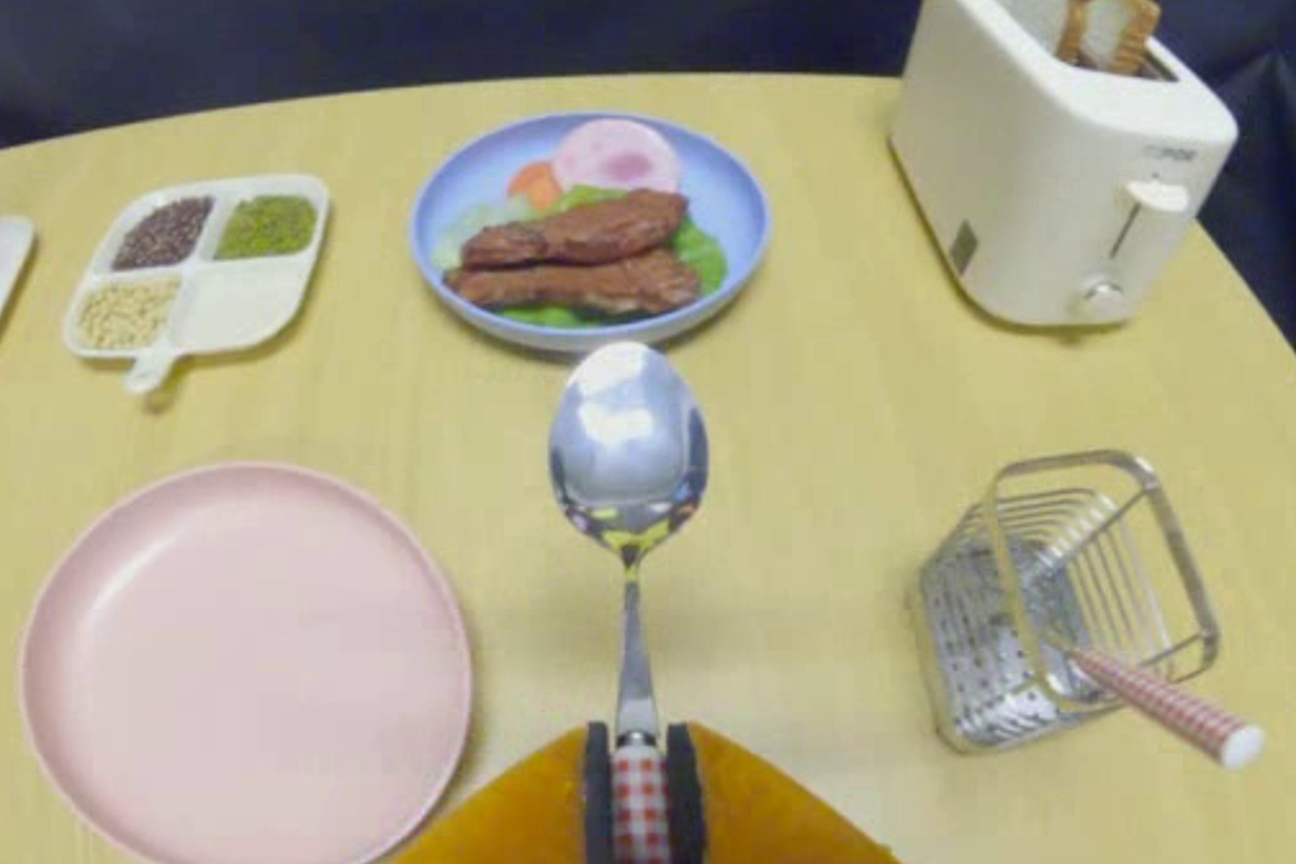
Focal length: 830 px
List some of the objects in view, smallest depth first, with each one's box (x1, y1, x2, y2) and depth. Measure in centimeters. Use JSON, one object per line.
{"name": "metal wire basket", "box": [910, 450, 1219, 751], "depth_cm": 33.4}
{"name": "brown grilled meat", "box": [447, 249, 702, 316], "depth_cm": 41.1}
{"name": "white divided tray", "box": [62, 172, 332, 393], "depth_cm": 41.7}
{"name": "brown grilled meat", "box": [460, 190, 687, 267], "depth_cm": 43.9}
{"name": "blue plate", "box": [409, 111, 771, 355], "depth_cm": 49.5}

